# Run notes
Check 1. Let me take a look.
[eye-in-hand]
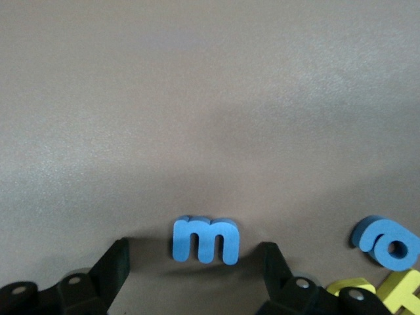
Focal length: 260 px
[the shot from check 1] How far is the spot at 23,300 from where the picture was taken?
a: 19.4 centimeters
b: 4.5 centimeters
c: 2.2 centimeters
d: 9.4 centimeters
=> d
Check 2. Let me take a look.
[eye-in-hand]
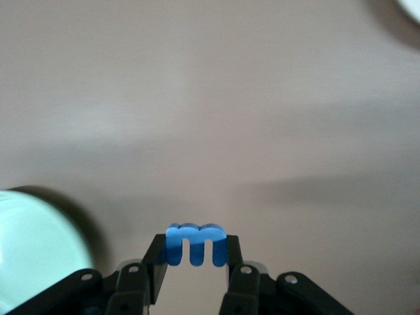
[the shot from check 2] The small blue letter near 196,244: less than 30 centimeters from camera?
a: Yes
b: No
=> a
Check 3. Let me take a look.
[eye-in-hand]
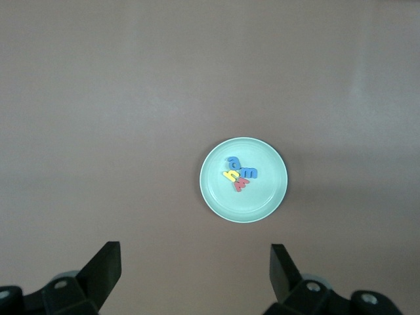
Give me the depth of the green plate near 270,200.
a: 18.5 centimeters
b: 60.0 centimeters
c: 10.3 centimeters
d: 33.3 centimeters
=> b
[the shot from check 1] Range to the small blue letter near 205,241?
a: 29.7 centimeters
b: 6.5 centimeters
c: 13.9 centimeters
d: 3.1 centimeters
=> c
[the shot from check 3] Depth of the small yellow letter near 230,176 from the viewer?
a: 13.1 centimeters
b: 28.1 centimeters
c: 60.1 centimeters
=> c
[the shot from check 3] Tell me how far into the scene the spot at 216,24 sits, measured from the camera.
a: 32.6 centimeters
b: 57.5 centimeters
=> b
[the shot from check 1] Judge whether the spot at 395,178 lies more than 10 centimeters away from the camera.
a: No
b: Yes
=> b
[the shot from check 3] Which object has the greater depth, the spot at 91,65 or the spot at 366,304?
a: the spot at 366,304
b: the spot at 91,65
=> b
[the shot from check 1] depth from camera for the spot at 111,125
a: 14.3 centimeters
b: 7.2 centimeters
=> a
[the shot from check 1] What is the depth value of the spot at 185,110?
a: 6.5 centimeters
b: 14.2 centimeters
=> b
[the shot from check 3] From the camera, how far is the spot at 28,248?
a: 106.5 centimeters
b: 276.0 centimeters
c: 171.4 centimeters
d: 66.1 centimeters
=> d
